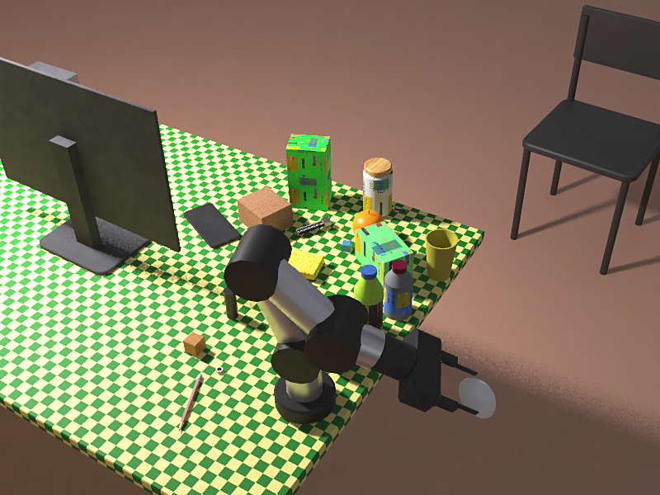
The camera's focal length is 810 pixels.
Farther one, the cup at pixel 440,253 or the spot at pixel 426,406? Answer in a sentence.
Checking the cup at pixel 440,253 against the spot at pixel 426,406, the farther from the camera turns out to be the cup at pixel 440,253.
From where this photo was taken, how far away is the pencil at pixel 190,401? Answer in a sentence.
By my estimate, the pencil at pixel 190,401 is 4.9 ft from the camera.
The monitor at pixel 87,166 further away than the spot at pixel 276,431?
Yes.
